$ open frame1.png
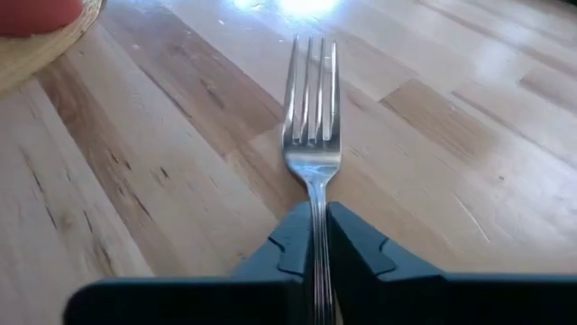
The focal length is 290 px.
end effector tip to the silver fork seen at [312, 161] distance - 2 centimeters
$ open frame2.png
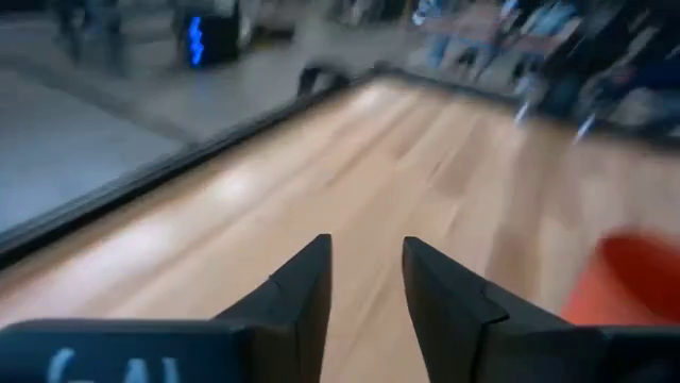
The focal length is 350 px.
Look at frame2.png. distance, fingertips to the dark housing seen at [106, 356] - 8 centimeters
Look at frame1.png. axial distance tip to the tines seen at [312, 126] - 4 centimeters
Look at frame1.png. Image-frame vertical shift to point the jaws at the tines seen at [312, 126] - Up
